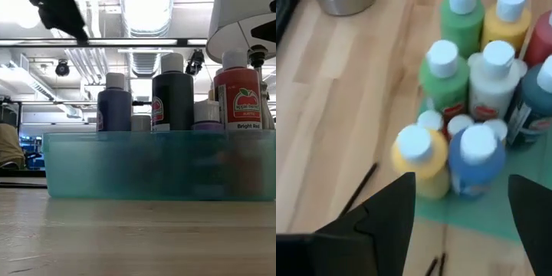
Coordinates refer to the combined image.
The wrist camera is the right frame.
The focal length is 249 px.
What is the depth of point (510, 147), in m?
0.354
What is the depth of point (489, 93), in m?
0.237
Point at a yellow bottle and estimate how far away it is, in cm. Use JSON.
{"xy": [421, 156], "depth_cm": 19.4}
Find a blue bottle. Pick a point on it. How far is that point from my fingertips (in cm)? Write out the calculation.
Where the fingertips would meet: at (463, 183), depth: about 11.0 cm
Blue bottle: at (477, 156), depth: about 18.6 cm
Forward = object depth - fingertip depth = 18.6 - 11.0 = 7.6 cm
Right of the fingertips: about 1.8 cm
Down from the fingertips: about -0.7 cm
Total distance = sqrt(forward^2 + right^2 + down^2) = sqrt(7.6^2 + 1.8^2 + (-0.7)^2) = 7.8 cm
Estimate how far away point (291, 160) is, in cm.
37.0
